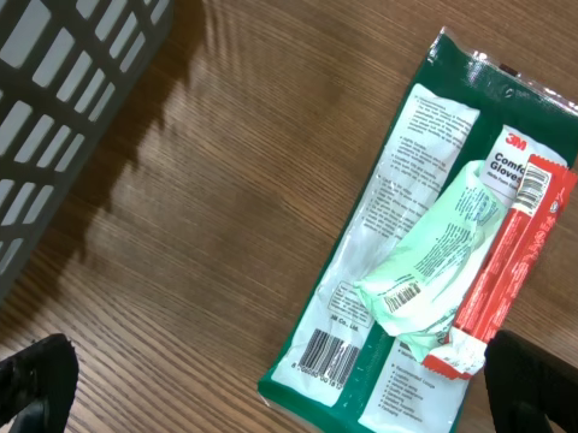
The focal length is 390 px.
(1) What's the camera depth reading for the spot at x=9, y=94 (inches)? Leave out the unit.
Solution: 6.6
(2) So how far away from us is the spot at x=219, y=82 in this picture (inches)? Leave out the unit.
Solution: 11.5
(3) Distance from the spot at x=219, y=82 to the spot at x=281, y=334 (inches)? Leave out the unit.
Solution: 7.6
